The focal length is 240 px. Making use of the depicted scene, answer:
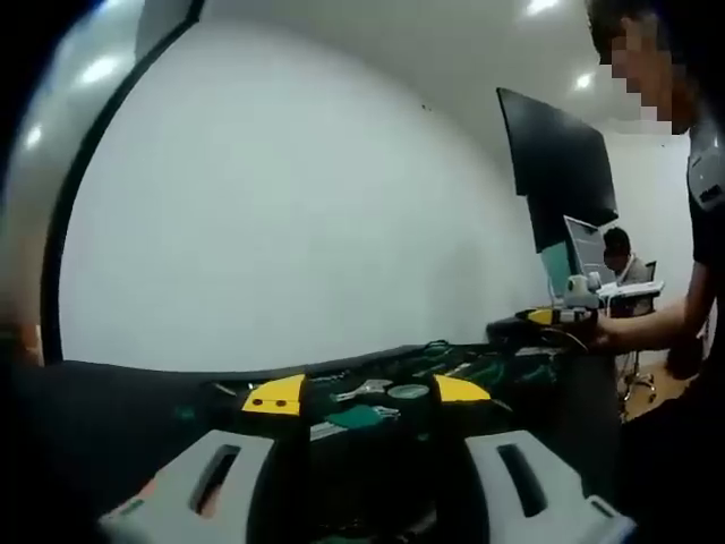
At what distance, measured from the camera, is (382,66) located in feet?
4.047

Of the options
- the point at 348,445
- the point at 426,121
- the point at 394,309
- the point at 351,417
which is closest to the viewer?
the point at 348,445

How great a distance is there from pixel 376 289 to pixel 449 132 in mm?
1385

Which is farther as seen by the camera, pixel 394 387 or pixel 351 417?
pixel 394 387

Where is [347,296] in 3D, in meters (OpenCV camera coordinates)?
(-0.064, 0.078, 0.756)

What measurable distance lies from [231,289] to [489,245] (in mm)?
1513

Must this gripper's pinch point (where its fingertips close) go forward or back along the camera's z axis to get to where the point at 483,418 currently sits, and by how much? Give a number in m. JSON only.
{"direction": "back", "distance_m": 0.059}

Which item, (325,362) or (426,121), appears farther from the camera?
(426,121)

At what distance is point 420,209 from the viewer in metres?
1.072

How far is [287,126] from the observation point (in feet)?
2.353

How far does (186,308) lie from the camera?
0.455 meters

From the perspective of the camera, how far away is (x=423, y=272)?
3.284 ft

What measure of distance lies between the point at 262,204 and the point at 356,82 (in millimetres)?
961

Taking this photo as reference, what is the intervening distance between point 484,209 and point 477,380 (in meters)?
1.553

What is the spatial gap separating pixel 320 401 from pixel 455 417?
0.224 m

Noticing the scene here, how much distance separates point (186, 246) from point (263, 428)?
1.971 ft

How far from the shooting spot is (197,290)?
48.3cm

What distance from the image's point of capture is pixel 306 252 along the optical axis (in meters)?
0.695

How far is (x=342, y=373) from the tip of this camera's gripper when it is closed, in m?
0.301

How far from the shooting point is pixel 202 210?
0.513 m

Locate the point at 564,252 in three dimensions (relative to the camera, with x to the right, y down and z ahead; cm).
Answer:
(89.1, -8.7, 81.5)

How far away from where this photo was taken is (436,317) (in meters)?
1.012

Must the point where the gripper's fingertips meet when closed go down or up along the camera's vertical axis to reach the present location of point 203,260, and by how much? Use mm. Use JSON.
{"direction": "up", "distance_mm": 79}

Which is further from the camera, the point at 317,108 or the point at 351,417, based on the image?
the point at 317,108

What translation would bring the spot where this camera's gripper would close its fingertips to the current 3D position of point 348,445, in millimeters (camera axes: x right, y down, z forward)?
(-12, 79, 21)

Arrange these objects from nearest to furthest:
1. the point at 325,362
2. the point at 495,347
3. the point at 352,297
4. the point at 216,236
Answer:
the point at 495,347 → the point at 216,236 → the point at 325,362 → the point at 352,297

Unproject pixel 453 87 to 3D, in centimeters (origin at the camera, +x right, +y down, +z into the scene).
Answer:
(64.7, -137.7, 133.1)
